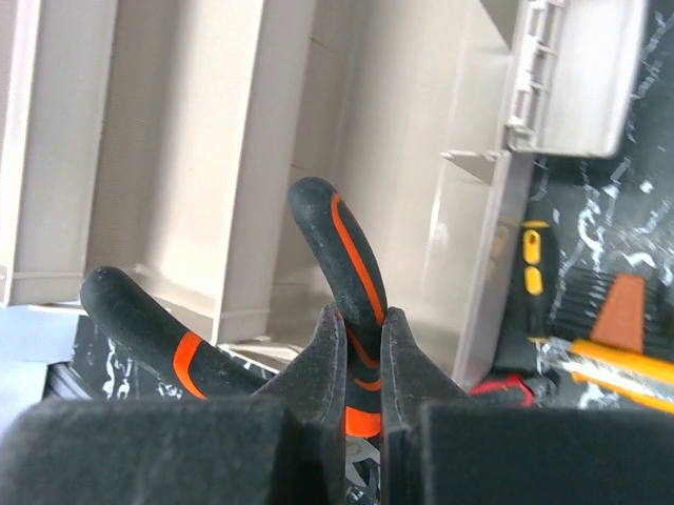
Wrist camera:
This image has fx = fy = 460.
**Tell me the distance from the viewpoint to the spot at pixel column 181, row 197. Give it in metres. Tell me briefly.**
Approximately 0.377 m.

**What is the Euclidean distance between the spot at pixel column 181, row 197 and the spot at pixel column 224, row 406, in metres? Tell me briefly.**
roughly 0.366 m

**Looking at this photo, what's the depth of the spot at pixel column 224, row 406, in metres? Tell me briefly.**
Somewhere near 0.034 m.

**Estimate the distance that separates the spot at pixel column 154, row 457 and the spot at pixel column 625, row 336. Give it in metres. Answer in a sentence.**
I'd say 0.322 m.

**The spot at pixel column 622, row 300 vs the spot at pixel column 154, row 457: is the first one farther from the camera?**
Yep.

